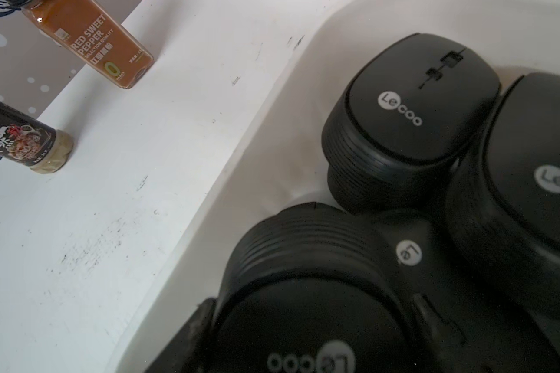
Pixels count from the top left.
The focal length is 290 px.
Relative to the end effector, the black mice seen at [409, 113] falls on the right.
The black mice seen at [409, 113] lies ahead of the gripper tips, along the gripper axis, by 5.2 cm.
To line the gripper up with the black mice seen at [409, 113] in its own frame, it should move 3.9 cm right and 4.5 cm up.
